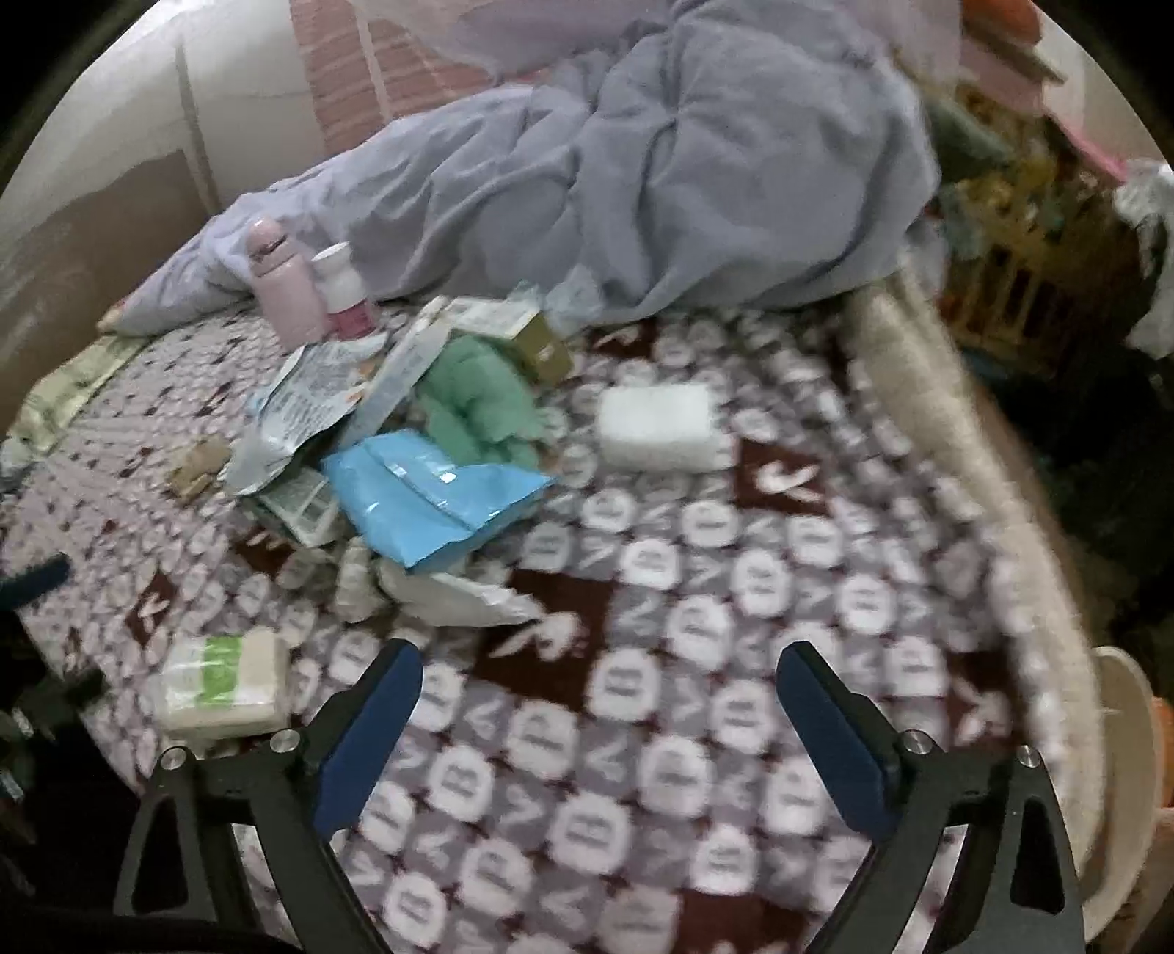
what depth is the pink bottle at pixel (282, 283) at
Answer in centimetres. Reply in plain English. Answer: Relative to the camera, the pink bottle at pixel (282, 283) sits at a depth of 34.5 centimetres.
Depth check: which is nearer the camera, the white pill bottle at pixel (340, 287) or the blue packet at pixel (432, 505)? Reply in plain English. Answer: Looking at the white pill bottle at pixel (340, 287) and the blue packet at pixel (432, 505), the camera sits closer to the blue packet.
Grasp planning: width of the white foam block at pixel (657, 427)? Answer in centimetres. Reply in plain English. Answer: From the image, the width of the white foam block at pixel (657, 427) is estimated at 6.0 centimetres.
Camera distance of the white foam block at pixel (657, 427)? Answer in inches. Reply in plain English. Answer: The camera sees the white foam block at pixel (657, 427) at a depth of 8.2 inches.
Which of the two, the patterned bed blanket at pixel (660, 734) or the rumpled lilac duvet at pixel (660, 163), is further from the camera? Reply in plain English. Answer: Ranking the patterned bed blanket at pixel (660, 734) and the rumpled lilac duvet at pixel (660, 163) by depth, the farther comes out as the rumpled lilac duvet.
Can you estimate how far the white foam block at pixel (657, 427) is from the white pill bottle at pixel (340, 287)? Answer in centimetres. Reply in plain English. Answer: The Euclidean distance from the white pill bottle at pixel (340, 287) to the white foam block at pixel (657, 427) measures 35.7 centimetres.
